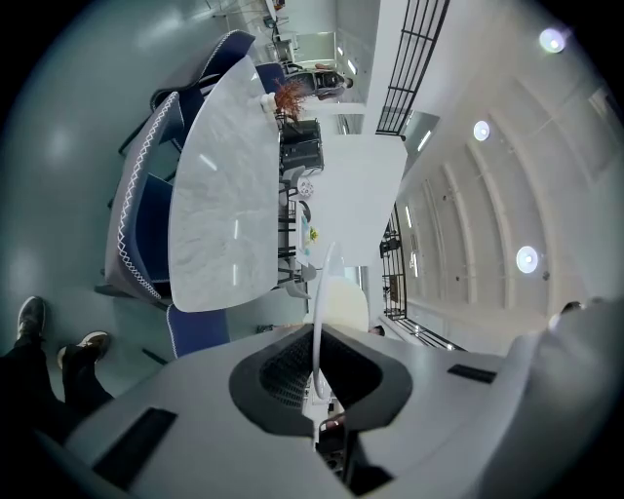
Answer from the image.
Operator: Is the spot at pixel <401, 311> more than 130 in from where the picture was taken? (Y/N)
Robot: Y.
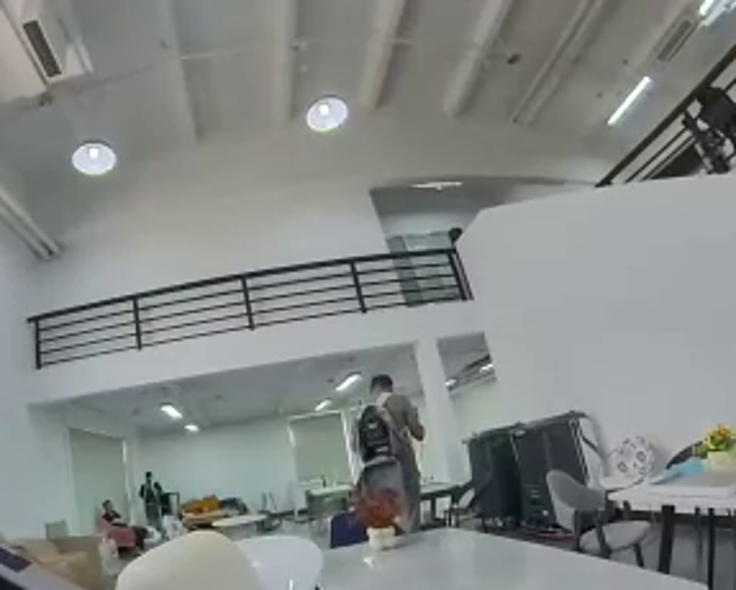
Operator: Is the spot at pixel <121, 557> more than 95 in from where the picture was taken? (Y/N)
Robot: Y.
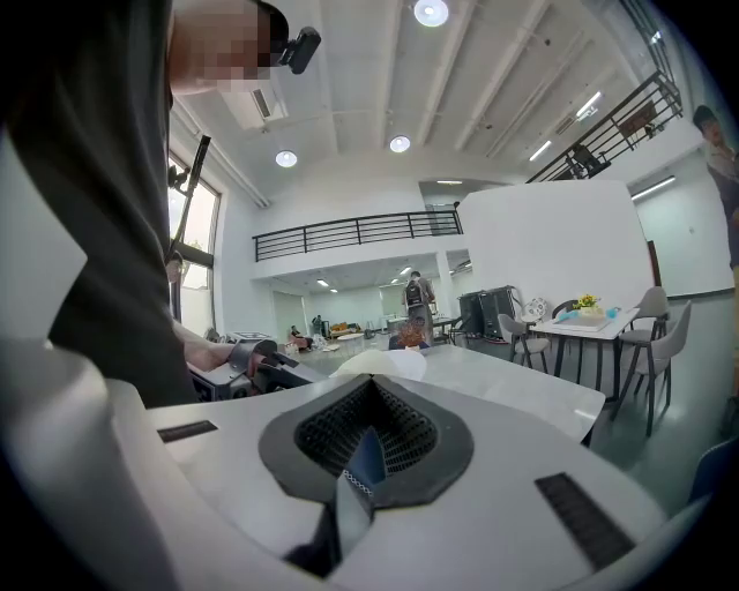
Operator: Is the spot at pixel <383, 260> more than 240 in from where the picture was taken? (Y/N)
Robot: N.
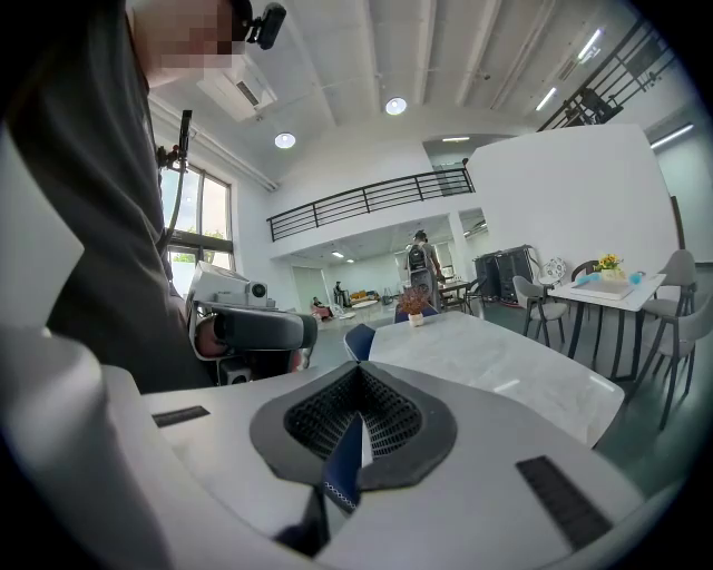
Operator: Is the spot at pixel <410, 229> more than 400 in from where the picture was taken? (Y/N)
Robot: N.
